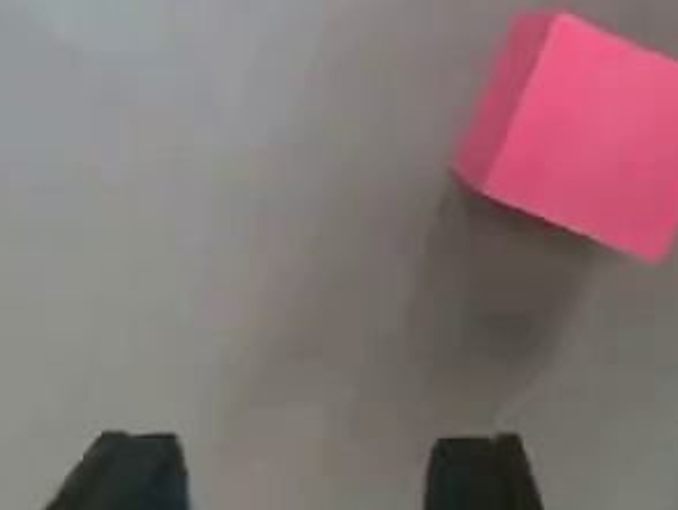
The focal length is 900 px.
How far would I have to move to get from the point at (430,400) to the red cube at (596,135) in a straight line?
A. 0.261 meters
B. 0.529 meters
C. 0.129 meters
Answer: C. 0.129 meters
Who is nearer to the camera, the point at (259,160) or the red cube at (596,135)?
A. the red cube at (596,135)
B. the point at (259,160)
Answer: A. the red cube at (596,135)
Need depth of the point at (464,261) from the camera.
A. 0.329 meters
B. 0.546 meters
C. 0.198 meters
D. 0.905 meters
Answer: A. 0.329 meters
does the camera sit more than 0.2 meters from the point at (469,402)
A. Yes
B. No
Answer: A. Yes
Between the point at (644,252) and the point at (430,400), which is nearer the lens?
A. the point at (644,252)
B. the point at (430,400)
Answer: A. the point at (644,252)
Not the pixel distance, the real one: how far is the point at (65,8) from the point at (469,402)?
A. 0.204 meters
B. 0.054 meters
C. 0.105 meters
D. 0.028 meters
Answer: A. 0.204 meters
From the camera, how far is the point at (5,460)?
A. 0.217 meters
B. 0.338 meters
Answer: B. 0.338 meters
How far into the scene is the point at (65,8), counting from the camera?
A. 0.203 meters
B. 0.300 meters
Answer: B. 0.300 meters
